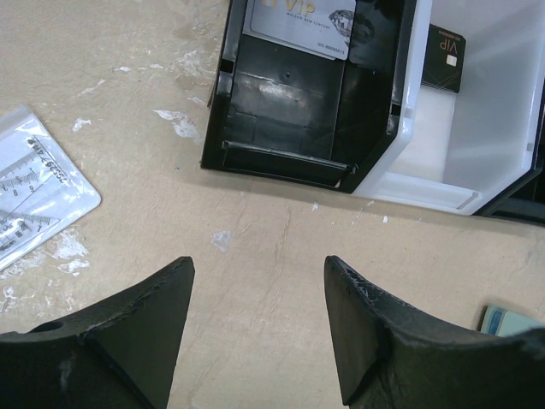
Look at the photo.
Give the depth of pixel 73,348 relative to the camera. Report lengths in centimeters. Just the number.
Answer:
5.8
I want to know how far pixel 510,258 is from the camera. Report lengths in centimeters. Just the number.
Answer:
35.1
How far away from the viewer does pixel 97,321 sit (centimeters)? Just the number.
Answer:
7.6
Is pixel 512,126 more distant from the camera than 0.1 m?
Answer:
Yes.
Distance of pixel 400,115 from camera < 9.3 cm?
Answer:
No.
